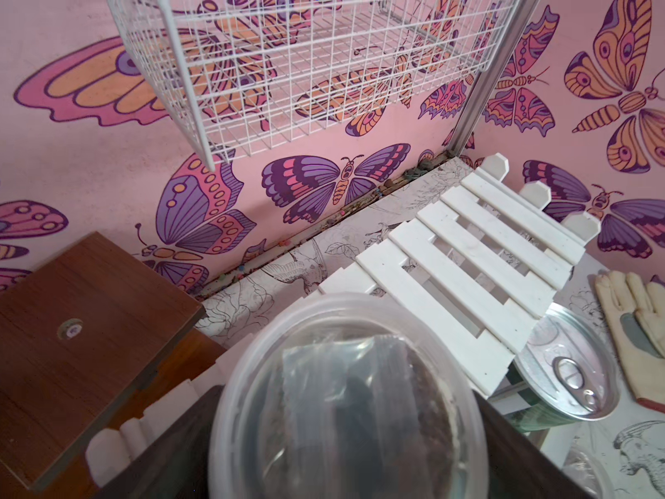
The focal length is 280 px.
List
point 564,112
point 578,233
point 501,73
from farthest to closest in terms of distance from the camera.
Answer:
point 501,73
point 564,112
point 578,233

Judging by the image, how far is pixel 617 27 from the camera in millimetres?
435

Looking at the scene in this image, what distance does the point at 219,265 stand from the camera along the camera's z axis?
0.467 meters

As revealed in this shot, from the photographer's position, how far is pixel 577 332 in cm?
19.3

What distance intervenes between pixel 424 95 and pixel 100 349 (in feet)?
1.948

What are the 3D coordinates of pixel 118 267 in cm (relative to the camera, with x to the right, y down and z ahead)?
(-21.0, 1.6, 28.8)

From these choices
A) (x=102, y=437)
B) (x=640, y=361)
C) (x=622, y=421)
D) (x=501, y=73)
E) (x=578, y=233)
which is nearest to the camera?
(x=102, y=437)

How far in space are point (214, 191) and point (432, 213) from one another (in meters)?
0.288

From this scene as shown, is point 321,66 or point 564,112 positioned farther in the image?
point 564,112

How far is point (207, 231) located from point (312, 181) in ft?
0.594

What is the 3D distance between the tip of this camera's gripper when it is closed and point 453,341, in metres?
0.085

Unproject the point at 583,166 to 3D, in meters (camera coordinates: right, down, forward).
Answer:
(0.525, -0.163, 0.554)

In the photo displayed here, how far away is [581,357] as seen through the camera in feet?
0.609

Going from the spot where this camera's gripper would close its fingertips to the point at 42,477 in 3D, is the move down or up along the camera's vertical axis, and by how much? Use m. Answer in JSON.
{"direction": "down", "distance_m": 0.094}

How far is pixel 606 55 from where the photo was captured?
0.460m

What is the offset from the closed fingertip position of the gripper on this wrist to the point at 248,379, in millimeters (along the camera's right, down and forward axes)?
(-26, -17, -22)

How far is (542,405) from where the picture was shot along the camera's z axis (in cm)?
16.9

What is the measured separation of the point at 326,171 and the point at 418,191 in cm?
25.2

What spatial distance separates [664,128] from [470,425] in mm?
687

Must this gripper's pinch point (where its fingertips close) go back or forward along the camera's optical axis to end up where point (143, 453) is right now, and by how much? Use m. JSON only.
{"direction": "back", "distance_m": 0.027}

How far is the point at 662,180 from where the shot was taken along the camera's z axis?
47.2 cm

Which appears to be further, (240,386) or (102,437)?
(102,437)

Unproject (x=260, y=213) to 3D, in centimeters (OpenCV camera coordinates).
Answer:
(-11.4, -5.4, 45.4)

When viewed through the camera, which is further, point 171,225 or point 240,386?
point 171,225

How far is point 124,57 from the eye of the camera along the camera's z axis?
9.31 inches

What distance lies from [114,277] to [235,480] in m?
0.289

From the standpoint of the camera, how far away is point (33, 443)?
20.8 cm
